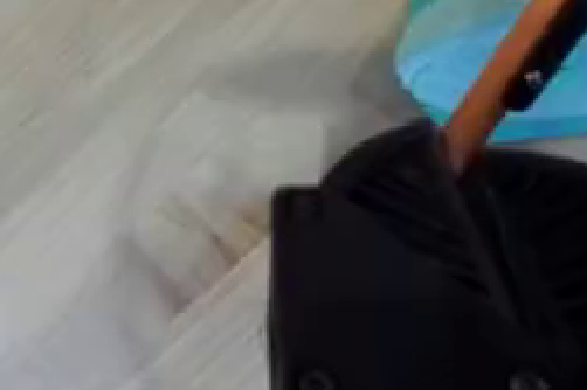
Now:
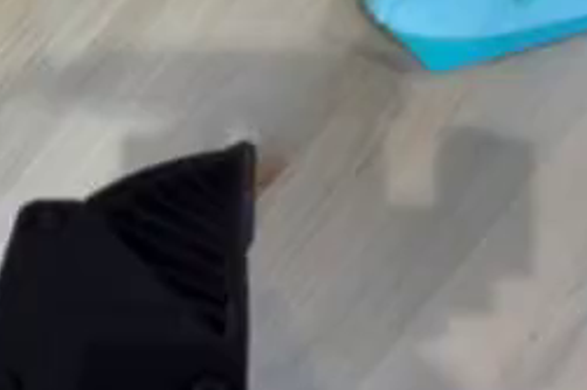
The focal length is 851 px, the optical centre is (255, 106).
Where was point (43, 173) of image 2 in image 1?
[69, 182]
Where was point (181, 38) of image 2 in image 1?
[219, 70]
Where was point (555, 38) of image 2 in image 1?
out of view
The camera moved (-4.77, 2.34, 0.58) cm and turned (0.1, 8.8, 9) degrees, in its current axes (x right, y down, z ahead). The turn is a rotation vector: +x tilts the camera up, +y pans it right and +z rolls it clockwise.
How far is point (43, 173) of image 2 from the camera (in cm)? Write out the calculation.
Same point in image 1: (69, 182)
Lens distortion: small
Without the rotation = (69, 182) rotated by (-0.1, -8.8, -9) degrees = (-58, 227)
Disparity in x = -58 − 43 = -101 px
Pixels from centre = -58 − 255 = -313 px
Depth = (focal length × move right − pixels from centre × move ahead) ÷ disparity = (851 × (-4.77) − (-313) × 0.58) ÷ (-101) = (-4059.27 − (-181.54)) ÷ (-101) = -3877.73 ÷ (-101) = 38.4 cm
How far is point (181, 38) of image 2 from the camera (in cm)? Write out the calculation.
Same point in image 1: (219, 70)
Lens distortion: small
Without the rotation = (219, 70) rotated by (-0.1, -8.8, -9) degrees = (81, 87)
Disparity in x = 81 − 181 = -100 px
Pixels from centre = 81 − 255 = -174 px
Depth = (focal length × move right − pixels from centre × move ahead) ÷ disparity = (851 × (-4.77) − (-174) × 0.58) ÷ (-100) = (-4059.27 − (-100.92)) ÷ (-100) = -3958.35 ÷ (-100) = 39.6 cm
